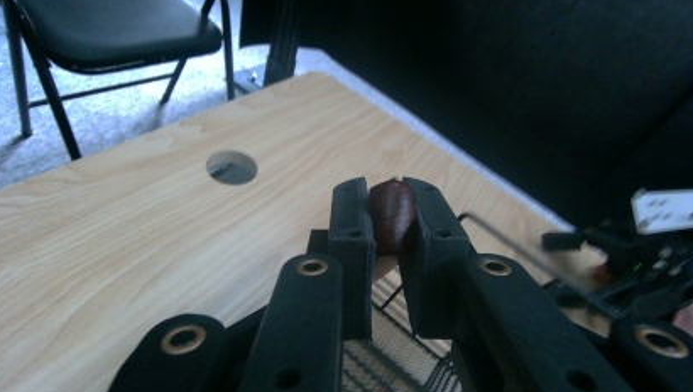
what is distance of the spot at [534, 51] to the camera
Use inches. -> 41.1in
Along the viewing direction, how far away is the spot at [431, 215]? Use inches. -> 3.4in
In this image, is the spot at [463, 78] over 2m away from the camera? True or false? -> false
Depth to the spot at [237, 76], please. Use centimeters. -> 146.0cm
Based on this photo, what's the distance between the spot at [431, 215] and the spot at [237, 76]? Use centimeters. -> 152.4cm
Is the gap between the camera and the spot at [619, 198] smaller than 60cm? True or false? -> false
